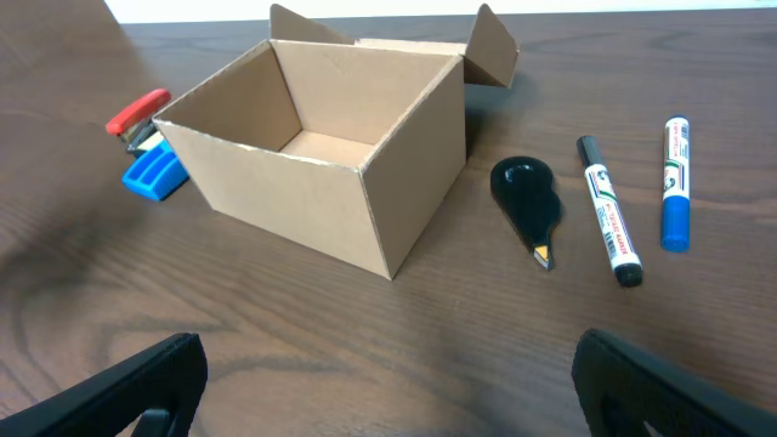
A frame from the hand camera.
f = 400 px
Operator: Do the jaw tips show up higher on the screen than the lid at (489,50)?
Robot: No.
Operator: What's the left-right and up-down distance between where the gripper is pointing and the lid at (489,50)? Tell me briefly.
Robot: Just 0.078 metres to the right and 0.062 metres up.
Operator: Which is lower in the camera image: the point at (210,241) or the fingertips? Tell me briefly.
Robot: In the camera image, the fingertips appear lower than the point at (210,241).
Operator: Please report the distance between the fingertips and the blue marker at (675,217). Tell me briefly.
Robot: Distance is 0.249 metres.
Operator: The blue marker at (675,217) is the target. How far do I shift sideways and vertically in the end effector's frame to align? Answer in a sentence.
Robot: Move the gripper 0.188 metres to the right and 0.035 metres down.
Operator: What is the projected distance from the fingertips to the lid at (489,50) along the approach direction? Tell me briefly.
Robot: About 0.253 metres along the axis.
